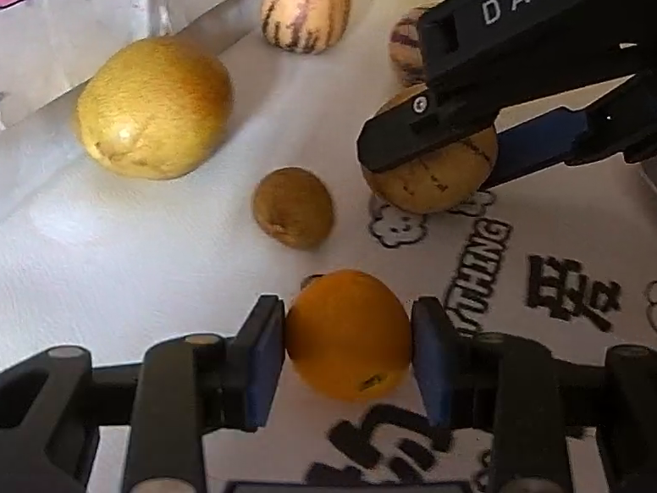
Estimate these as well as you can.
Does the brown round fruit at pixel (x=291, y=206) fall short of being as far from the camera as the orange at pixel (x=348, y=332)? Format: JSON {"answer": "no"}
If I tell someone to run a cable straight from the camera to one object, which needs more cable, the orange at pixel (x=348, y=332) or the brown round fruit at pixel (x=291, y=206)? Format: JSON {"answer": "the brown round fruit"}
